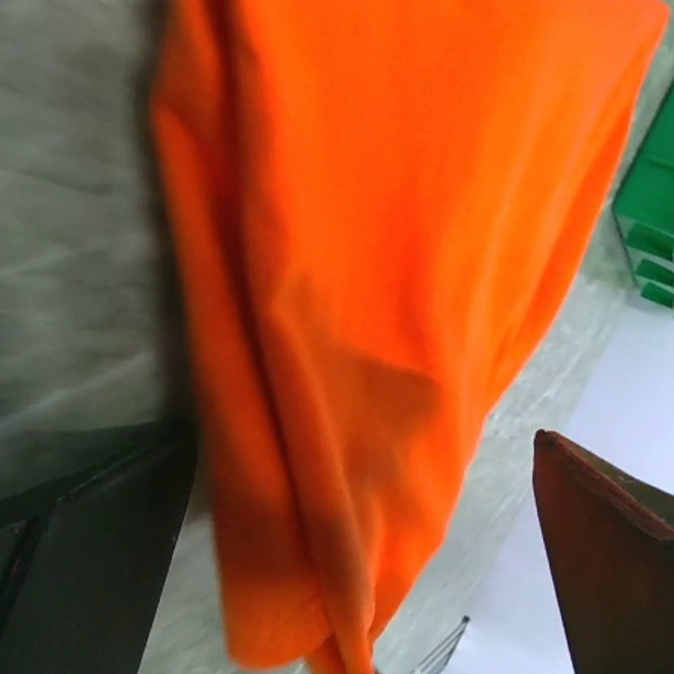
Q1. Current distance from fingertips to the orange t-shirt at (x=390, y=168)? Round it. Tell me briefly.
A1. Right now, the orange t-shirt at (x=390, y=168) is 0.07 m from the gripper tips.

